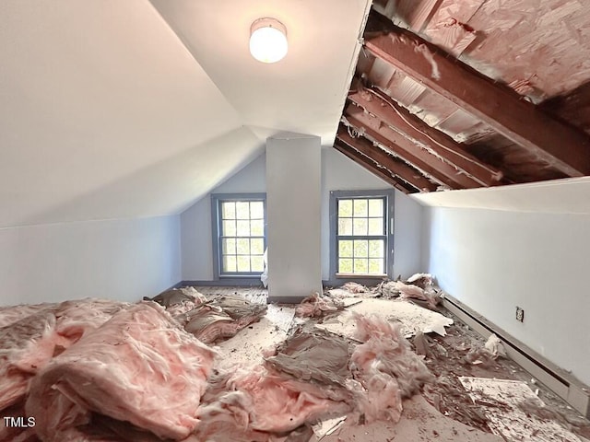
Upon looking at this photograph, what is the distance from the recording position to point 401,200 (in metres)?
4.22

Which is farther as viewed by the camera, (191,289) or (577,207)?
(191,289)

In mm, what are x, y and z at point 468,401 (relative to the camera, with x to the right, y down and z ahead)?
(1080, 1126, 1661)

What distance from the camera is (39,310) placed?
1.59 m

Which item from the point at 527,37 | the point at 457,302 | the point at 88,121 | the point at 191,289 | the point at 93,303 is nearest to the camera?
the point at 527,37

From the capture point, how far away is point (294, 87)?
190 centimetres

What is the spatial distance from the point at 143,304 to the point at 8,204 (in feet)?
3.26

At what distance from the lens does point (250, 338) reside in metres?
2.51

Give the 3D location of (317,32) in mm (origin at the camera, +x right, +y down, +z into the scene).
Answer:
(112, -933, 1323)

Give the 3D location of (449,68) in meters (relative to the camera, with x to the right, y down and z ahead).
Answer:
(0.77, -0.76, 1.34)

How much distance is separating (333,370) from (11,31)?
2229mm

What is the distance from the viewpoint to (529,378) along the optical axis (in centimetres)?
191

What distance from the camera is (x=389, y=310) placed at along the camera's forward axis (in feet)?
10.2

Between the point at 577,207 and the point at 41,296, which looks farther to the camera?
the point at 41,296

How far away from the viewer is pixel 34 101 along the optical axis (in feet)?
3.75

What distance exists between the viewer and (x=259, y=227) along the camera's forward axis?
4410mm

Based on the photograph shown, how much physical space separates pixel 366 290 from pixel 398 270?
2.38 feet

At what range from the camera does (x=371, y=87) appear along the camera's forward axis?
1.98 metres

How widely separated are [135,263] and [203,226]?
1.26 metres

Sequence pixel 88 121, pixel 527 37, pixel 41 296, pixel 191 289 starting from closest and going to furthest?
pixel 527 37
pixel 88 121
pixel 41 296
pixel 191 289

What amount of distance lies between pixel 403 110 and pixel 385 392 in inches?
75.5

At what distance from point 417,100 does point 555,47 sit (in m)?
0.85
